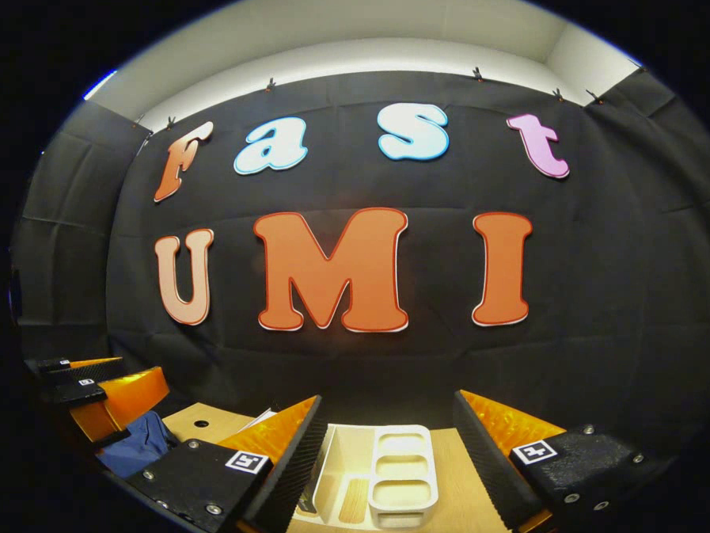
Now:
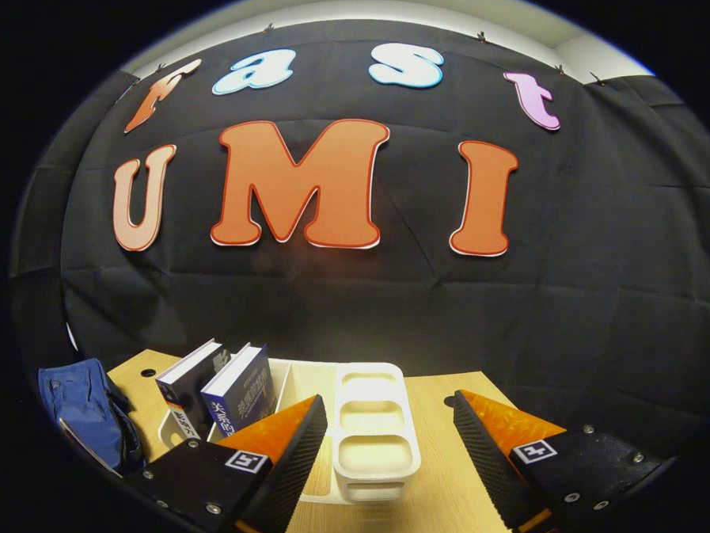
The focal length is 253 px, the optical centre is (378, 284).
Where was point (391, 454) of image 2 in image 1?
[415, 493]
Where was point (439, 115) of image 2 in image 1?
[452, 189]
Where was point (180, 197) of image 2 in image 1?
[224, 282]
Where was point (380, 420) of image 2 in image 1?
[408, 468]
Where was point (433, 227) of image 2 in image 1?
[455, 305]
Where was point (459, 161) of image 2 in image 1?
[475, 237]
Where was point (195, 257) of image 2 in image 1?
[245, 336]
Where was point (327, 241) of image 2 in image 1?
[362, 327]
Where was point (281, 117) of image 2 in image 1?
[306, 206]
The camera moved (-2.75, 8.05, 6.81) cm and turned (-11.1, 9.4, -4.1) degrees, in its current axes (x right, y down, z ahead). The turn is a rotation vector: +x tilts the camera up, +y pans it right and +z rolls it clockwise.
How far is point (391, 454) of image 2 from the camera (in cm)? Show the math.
Same point in image 1: (415, 493)
Lens distortion: too large to triangulate
Depth by eye ≈ 22.8 cm
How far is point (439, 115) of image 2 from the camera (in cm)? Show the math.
Same point in image 1: (452, 189)
Lens distortion: too large to triangulate
Depth by eye ≈ 39.7 cm
